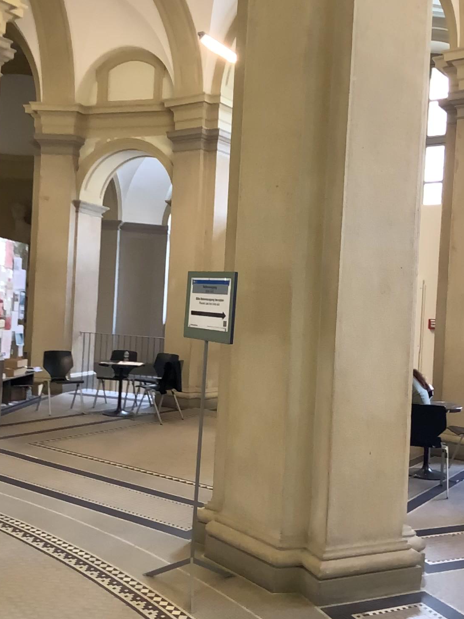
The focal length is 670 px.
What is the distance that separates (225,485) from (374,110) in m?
2.46

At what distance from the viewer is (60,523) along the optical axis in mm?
4734

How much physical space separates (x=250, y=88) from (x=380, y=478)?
8.45 ft

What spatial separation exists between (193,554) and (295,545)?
0.67 metres

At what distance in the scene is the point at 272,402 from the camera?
161 inches

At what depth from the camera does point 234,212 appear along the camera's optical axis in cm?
436

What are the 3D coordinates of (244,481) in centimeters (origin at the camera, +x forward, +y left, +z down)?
(422, -8, 107)

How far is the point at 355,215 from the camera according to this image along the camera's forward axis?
12.7 ft

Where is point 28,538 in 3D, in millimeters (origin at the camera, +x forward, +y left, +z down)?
(4407, 1316, 1485)

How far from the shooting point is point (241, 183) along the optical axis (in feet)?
14.2

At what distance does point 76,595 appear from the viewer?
3.64 m

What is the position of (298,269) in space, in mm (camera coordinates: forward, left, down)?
(3928, -387, -234)

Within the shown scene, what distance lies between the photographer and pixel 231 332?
13.5ft

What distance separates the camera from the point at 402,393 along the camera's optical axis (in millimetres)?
4081

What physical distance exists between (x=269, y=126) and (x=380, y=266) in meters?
1.11

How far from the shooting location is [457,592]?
392 centimetres

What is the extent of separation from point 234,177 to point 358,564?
2482 mm

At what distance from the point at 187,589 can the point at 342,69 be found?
3.05 m
